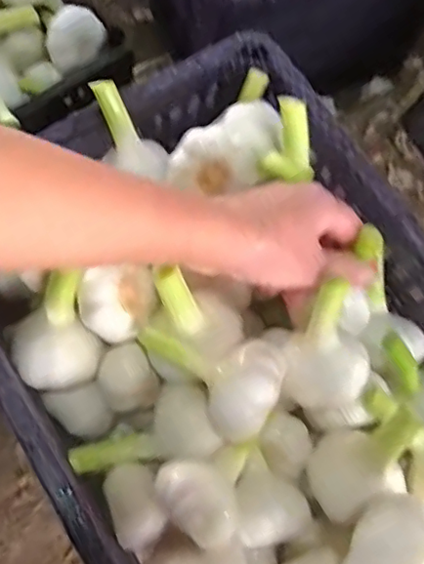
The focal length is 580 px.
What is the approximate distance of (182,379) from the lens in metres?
0.39

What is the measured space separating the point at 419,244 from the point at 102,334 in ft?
0.71

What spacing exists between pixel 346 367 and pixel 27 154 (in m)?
0.24

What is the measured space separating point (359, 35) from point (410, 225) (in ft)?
1.36

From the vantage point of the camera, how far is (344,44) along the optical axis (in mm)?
730

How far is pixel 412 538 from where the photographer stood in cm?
33.8

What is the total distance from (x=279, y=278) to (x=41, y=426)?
0.569ft

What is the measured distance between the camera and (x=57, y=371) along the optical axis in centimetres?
38.4

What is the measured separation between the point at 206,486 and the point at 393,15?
0.62 m

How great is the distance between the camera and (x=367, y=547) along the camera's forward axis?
1.077 ft

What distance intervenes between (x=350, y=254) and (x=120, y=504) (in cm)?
21.5

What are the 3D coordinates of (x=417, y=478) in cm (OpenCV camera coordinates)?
(12.2, 12.0, 38.2)

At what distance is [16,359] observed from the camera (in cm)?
37.8

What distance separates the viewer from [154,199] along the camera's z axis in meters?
0.28

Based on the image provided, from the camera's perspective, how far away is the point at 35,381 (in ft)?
1.25

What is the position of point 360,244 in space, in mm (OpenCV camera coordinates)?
(89, -24, 380)

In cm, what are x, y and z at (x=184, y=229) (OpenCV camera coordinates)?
(-1.6, -2.6, 29.1)

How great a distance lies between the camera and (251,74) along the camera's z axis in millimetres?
436
